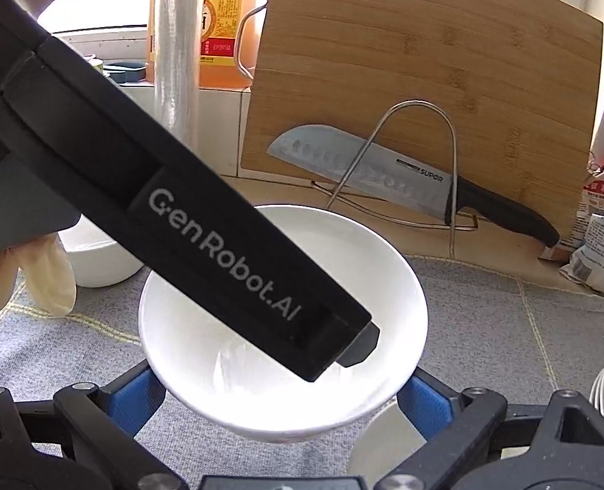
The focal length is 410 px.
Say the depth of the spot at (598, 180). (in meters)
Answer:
0.394
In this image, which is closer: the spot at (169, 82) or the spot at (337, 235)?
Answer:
spot at (337, 235)
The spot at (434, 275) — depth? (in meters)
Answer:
0.374
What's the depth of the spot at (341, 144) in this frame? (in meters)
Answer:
0.367
